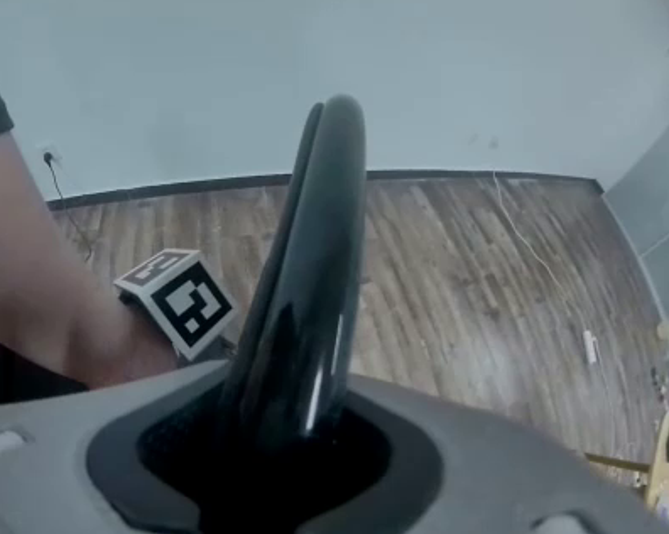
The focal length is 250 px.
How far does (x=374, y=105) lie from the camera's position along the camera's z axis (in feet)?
3.363

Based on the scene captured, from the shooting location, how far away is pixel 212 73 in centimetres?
65.5

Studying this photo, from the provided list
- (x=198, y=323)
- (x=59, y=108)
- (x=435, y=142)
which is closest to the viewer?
(x=198, y=323)

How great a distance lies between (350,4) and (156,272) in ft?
3.257

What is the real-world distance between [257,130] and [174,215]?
1.783 ft

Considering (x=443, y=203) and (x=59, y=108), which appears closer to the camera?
(x=59, y=108)

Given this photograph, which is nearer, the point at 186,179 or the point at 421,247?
the point at 186,179

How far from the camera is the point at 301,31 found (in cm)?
64.0

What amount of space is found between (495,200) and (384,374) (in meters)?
1.589

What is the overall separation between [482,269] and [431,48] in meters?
1.168

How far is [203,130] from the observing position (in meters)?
0.838

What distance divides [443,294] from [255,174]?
110.7 cm

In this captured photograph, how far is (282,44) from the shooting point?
661mm

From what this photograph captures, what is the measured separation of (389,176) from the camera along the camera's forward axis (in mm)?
1519

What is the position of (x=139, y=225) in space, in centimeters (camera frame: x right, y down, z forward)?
(-86.3, -17.1, 91.1)

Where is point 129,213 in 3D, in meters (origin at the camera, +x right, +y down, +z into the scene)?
(-0.936, -0.231, 0.911)

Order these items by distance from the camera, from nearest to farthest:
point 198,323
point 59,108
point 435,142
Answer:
point 198,323 < point 59,108 < point 435,142

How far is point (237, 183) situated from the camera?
112.9 cm

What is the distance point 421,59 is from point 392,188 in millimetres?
745

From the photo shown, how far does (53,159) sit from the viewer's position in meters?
0.594

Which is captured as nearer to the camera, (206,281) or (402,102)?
(206,281)

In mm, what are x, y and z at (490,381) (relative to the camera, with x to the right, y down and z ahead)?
(782, 561, 1184)

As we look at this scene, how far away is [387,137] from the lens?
1233mm
